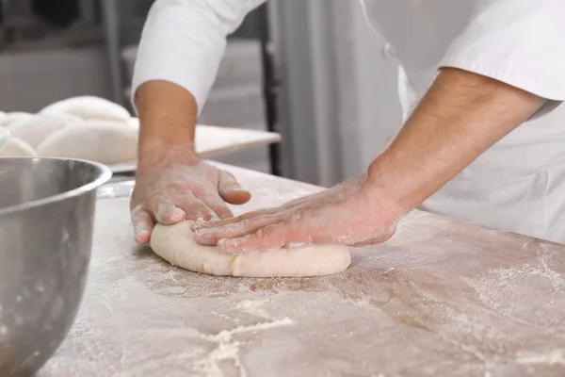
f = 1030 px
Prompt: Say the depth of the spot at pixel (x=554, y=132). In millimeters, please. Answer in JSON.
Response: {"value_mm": 1201}

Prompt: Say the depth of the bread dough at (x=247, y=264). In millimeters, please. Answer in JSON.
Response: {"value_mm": 930}

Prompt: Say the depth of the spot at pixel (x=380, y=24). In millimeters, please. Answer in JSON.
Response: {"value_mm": 1363}

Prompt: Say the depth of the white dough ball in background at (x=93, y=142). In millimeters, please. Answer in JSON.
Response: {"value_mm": 1471}

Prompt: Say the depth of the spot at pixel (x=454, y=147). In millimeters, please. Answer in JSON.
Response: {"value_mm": 915}

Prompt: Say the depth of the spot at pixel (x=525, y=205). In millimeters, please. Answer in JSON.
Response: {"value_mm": 1226}

